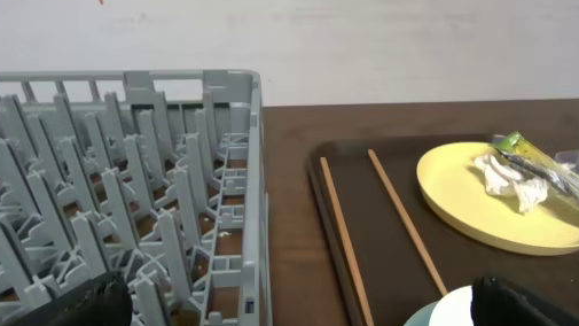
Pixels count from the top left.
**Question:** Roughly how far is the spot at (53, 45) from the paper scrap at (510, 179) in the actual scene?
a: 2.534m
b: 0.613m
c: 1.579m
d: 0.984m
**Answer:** b

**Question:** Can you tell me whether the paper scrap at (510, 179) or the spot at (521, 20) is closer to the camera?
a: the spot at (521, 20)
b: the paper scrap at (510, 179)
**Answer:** b

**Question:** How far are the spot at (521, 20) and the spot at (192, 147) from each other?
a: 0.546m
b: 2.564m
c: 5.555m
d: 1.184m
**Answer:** a

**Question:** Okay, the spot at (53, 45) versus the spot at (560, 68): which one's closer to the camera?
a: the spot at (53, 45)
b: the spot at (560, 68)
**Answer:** a

